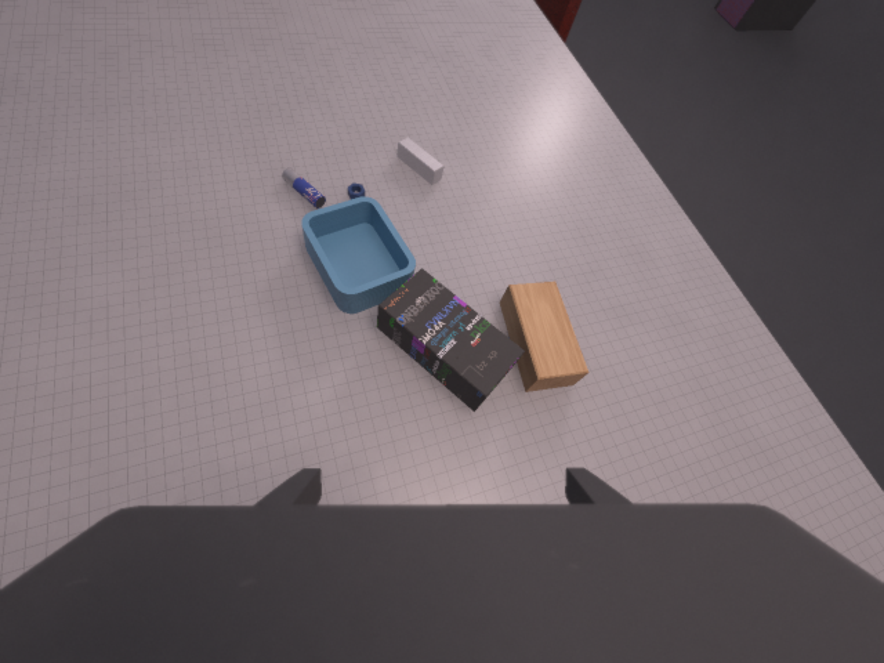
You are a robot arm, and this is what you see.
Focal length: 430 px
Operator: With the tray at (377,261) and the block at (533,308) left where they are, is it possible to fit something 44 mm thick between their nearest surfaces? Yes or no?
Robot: Yes
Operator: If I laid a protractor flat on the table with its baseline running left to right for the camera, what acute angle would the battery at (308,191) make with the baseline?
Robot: Approx. 42°
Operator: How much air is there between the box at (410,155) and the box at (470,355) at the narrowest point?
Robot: Approx. 142 mm
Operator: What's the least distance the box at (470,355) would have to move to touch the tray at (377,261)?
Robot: Approx. 6 mm
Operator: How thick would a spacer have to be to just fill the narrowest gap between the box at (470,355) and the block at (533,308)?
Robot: Approx. 7 mm
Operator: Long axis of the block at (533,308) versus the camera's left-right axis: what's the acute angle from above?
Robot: Approx. 79°
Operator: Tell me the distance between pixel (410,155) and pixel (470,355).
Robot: Approx. 253 mm
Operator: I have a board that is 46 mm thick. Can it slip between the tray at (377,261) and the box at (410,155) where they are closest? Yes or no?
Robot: Yes
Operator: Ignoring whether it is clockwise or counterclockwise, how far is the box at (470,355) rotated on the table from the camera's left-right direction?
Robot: Approx. 40°
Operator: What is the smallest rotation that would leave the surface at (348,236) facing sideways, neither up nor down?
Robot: Approx. 89°
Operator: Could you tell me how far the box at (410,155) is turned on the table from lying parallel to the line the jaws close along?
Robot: Approx. 43°
